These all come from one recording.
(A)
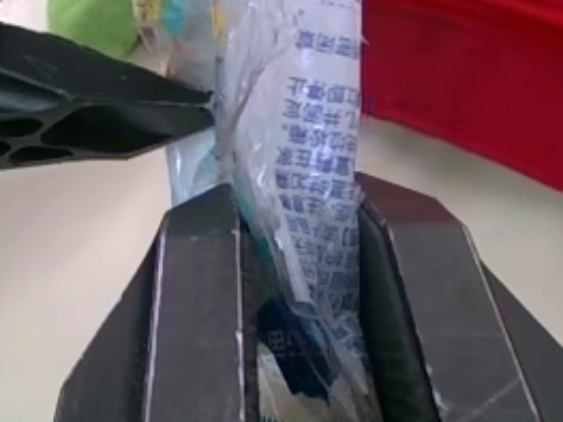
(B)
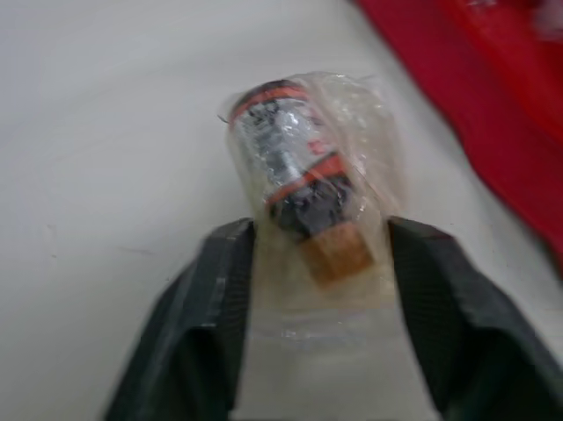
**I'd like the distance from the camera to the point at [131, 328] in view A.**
0.068 m

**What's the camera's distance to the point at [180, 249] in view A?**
0.075 m

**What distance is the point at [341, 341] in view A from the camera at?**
0.078 m

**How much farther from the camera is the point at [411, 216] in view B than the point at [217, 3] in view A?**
0.024 m

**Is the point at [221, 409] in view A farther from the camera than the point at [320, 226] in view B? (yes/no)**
No

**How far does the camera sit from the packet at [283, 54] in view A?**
0.077 m

